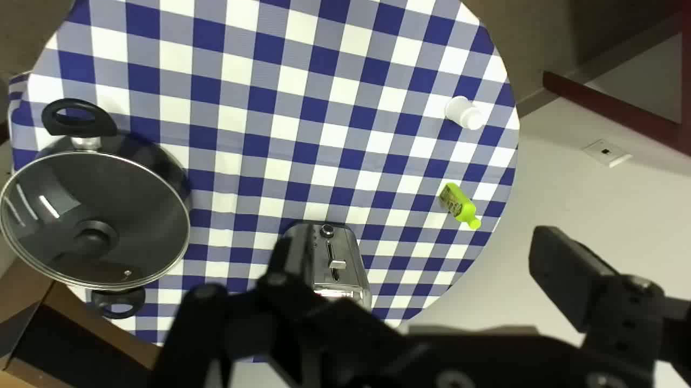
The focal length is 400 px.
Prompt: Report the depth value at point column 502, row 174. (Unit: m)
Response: 0.805 m

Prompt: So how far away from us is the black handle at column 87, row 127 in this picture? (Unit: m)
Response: 0.510 m

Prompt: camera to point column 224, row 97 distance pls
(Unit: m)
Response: 0.625 m

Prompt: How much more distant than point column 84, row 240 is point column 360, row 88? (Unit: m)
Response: 0.104 m

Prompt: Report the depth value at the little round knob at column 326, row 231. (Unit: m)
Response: 0.744 m

